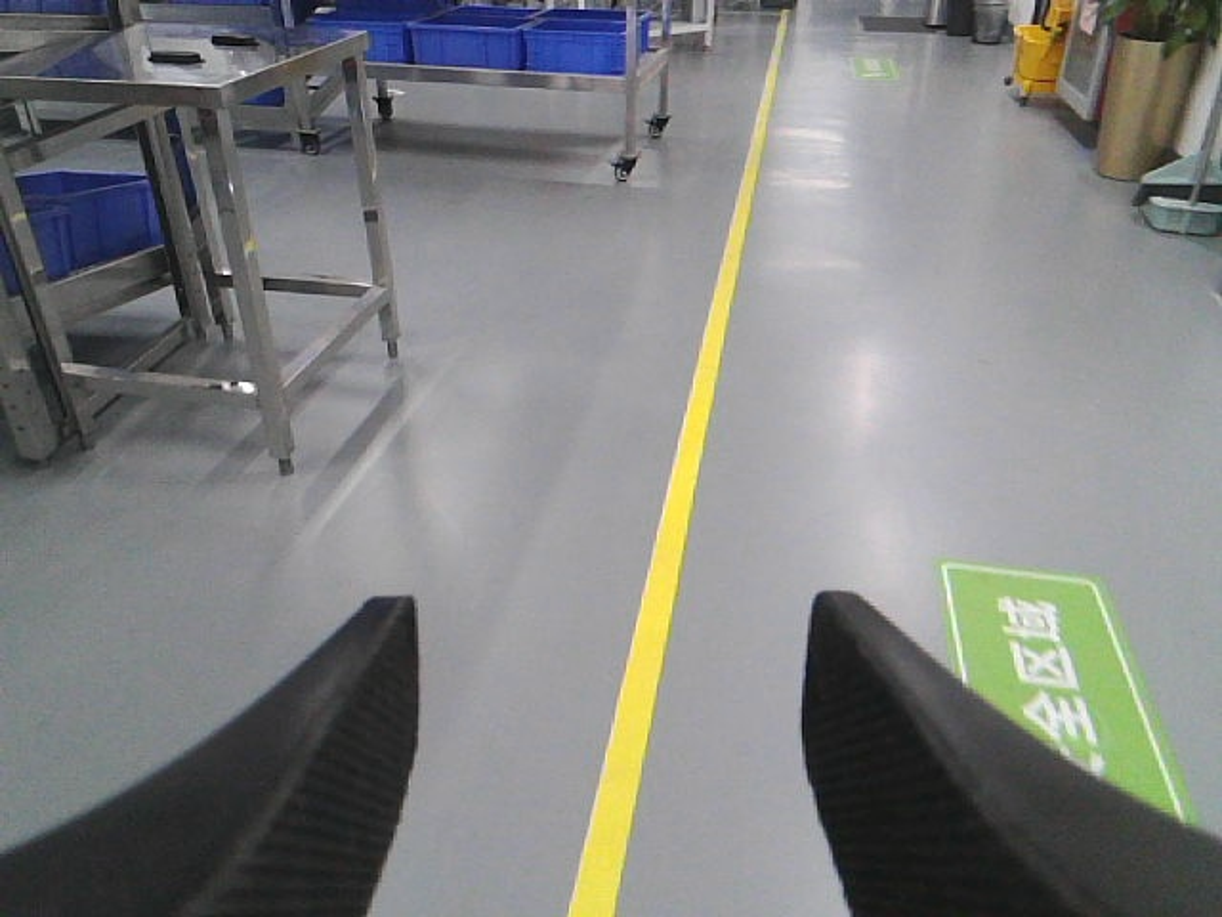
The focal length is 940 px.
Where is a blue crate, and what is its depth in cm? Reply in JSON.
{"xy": [451, 39], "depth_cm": 388.3}
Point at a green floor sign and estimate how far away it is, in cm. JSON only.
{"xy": [1037, 640], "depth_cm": 159.8}
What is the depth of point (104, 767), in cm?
134.5
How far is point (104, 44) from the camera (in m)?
1.907
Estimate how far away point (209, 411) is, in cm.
220.9
